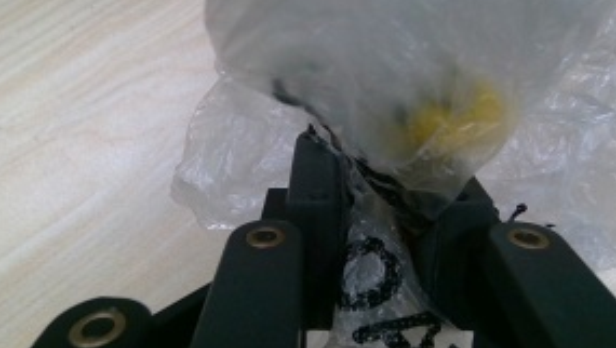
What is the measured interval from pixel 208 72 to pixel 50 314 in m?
0.101

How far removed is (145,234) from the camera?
17.0 centimetres

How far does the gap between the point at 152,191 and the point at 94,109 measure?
0.135 feet

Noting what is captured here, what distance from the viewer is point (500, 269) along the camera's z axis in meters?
0.069

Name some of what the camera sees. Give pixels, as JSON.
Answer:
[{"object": "film", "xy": [379, 301]}]

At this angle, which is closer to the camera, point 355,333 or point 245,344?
point 245,344

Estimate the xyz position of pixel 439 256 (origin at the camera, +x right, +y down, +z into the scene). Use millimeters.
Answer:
(23, 14, 81)

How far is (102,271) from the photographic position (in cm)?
16.8

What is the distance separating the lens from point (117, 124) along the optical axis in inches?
7.08

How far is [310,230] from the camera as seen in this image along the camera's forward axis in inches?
3.30

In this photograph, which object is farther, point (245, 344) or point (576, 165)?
point (576, 165)

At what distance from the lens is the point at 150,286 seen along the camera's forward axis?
166 mm

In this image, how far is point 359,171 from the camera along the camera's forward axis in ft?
0.320

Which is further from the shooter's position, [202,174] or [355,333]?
[202,174]

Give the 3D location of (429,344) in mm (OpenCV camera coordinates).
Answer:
(22, 31, 85)

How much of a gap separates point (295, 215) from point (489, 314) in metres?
0.036

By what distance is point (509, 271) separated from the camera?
0.066m
